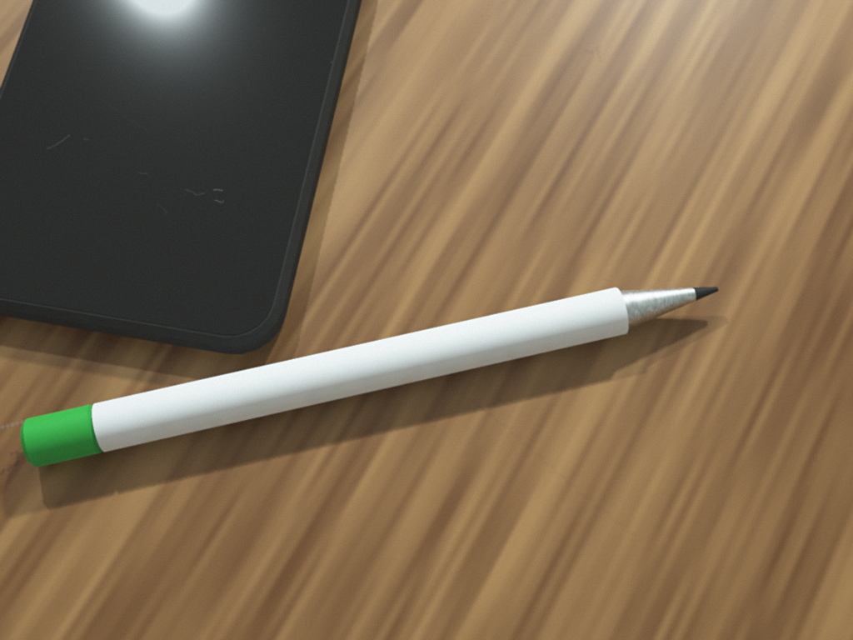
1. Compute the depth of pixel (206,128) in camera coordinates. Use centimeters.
About 24 cm.
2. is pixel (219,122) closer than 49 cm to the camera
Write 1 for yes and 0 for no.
1
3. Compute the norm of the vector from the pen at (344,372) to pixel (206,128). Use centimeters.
Around 7 cm.
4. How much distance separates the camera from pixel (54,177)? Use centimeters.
23 cm, roughly.
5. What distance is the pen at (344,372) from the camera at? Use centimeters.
That's 21 cm.
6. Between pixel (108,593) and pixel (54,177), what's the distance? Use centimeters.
Estimated: 9 cm.
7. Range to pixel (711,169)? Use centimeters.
That's 24 cm.
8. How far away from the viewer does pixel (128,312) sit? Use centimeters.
Its depth is about 22 cm.
